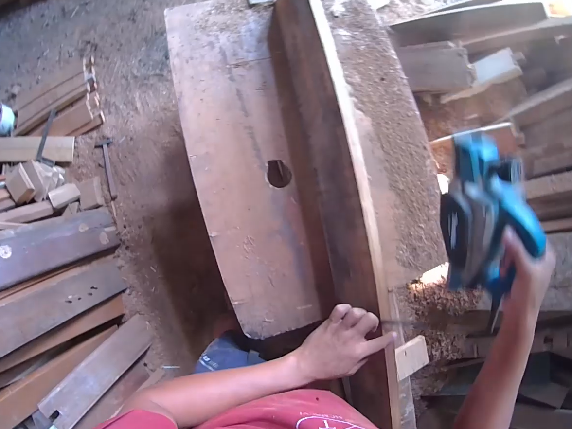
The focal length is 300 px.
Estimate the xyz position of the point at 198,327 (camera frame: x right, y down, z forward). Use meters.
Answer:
(-0.397, 0.502, 1.239)

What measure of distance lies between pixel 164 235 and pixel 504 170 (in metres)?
1.27

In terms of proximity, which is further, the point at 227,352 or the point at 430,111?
the point at 430,111

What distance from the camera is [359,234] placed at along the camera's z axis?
0.53 metres

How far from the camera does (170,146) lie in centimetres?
129.1

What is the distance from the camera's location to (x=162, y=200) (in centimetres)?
127.5

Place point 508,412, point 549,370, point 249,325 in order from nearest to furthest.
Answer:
1. point 508,412
2. point 249,325
3. point 549,370

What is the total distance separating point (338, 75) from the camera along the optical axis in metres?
0.51

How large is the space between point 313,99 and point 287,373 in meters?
0.54

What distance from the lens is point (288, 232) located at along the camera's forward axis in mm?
671

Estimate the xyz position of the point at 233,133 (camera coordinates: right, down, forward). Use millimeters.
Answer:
(-119, -184, 657)

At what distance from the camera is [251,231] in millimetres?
651

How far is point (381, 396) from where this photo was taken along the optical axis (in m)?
0.52

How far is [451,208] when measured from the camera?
1.246 feet

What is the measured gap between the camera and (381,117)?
74.5 cm

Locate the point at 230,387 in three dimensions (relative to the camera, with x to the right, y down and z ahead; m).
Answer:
(-0.087, 0.255, 0.388)

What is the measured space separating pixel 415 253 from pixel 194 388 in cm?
62.2

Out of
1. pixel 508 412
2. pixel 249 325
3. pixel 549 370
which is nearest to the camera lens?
pixel 508 412

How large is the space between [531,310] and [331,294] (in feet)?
1.48

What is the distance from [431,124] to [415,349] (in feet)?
3.21

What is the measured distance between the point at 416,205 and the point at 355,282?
313 millimetres

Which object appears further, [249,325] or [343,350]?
[249,325]

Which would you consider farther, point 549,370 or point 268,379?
point 549,370
